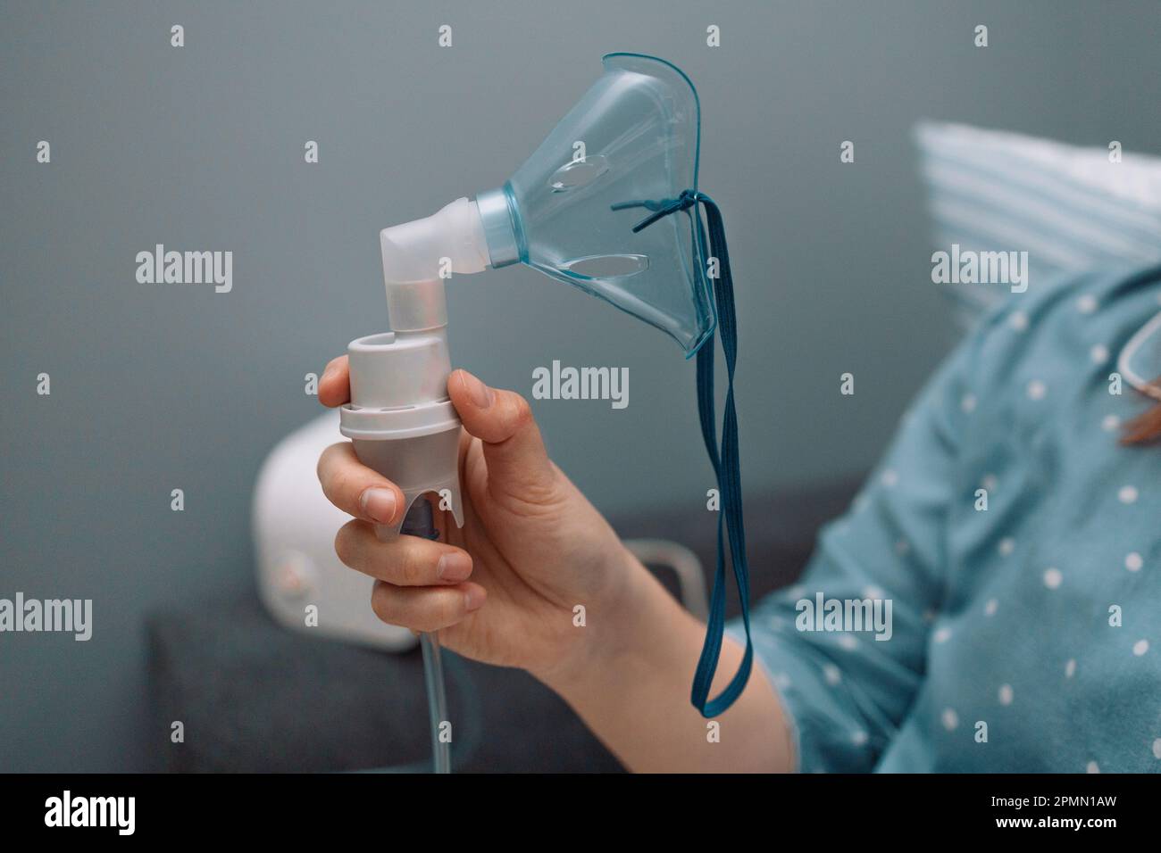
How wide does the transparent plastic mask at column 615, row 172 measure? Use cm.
7.3 cm

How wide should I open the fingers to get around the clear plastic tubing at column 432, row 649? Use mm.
7 mm

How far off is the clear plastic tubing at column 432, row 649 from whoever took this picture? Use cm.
53.7 cm

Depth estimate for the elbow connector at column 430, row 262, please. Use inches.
18.7 in

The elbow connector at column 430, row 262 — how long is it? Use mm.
57 mm

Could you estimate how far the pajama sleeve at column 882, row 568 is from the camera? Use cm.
70.8 cm

